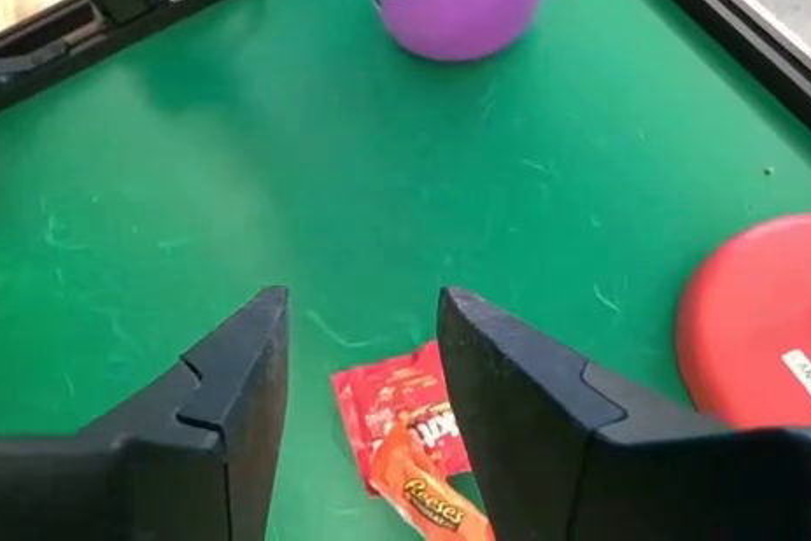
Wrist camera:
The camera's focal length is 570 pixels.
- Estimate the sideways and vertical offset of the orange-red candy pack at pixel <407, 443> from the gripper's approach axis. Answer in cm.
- Right: 3.3 centimetres, down: 15.9 centimetres.
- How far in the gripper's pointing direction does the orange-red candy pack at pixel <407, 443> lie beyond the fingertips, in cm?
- Approx. 14.6 centimetres.
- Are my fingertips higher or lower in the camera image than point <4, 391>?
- Higher.
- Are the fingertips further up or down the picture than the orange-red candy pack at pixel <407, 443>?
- Up.
